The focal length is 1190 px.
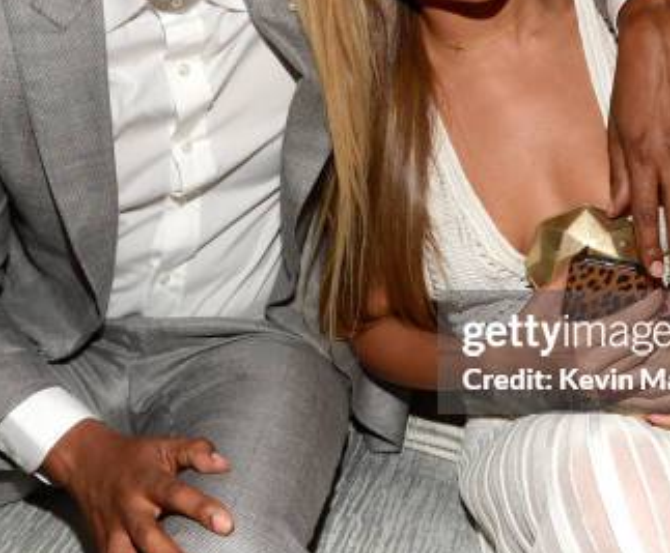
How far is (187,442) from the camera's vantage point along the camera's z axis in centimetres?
125

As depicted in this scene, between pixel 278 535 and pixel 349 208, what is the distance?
0.40m

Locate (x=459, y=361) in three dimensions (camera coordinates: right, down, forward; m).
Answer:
(0.15, 0.10, 1.48)

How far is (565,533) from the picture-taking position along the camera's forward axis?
121cm

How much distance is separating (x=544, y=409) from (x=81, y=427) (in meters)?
0.54

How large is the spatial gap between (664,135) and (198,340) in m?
0.64

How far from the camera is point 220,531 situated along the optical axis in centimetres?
121

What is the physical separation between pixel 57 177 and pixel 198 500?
17.1 inches

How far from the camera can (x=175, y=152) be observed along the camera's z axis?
146cm

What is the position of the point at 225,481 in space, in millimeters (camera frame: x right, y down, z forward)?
(-117, 217, 1291)

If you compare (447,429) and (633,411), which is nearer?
(633,411)

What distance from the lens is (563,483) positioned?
1219mm

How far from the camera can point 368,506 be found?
1.57 m

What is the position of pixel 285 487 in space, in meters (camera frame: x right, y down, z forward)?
(-0.05, 0.23, 1.32)

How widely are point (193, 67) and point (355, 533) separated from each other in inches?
24.2

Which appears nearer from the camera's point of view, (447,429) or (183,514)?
(183,514)

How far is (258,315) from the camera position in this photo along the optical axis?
161 cm

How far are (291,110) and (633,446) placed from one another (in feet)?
1.89

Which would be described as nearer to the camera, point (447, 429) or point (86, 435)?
point (86, 435)

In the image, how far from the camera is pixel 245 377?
147cm

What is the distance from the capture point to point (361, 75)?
1.46m
